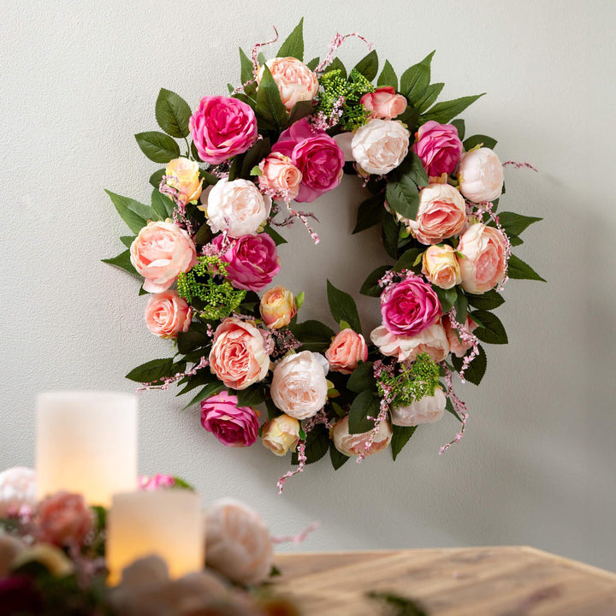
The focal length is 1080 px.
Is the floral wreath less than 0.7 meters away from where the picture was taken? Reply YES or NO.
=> NO
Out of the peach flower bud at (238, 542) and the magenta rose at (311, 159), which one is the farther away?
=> The magenta rose
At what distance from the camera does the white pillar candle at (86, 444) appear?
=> Approx. 0.86 meters
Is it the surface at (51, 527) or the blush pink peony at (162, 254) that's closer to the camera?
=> The surface at (51, 527)
